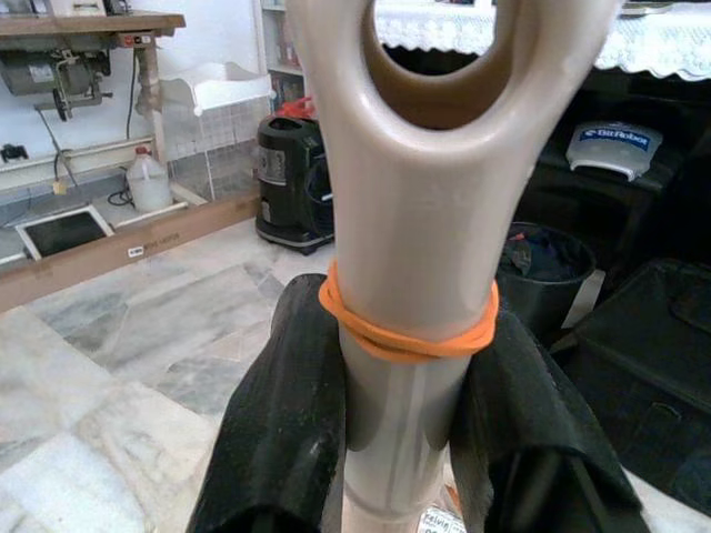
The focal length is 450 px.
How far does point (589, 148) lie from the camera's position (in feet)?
3.416

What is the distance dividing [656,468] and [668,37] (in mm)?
851

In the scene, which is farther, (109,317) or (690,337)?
(109,317)

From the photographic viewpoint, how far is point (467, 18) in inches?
46.39

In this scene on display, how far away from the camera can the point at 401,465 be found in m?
0.083

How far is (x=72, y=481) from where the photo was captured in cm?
87.4

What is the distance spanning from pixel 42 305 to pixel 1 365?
0.789 feet

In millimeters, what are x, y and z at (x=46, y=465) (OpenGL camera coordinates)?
(-627, -410, -899)

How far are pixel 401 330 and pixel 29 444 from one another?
3.869 feet

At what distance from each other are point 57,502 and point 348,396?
1.046 meters

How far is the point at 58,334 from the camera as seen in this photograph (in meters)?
1.213

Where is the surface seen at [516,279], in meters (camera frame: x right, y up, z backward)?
(0.345, -0.038, -0.992)

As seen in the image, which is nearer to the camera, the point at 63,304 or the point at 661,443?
the point at 661,443

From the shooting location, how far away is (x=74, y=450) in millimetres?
927

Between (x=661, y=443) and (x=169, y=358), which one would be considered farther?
(x=169, y=358)

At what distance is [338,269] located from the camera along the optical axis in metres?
0.067

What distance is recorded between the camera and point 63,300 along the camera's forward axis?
1.338 meters
